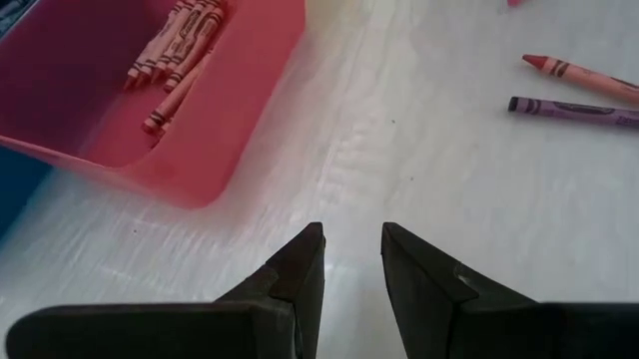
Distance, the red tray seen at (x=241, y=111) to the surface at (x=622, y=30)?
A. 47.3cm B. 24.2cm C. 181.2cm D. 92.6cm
B
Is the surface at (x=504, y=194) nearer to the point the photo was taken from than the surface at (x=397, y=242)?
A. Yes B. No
B
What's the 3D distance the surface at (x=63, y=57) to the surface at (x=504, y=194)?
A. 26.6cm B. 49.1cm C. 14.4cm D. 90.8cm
A
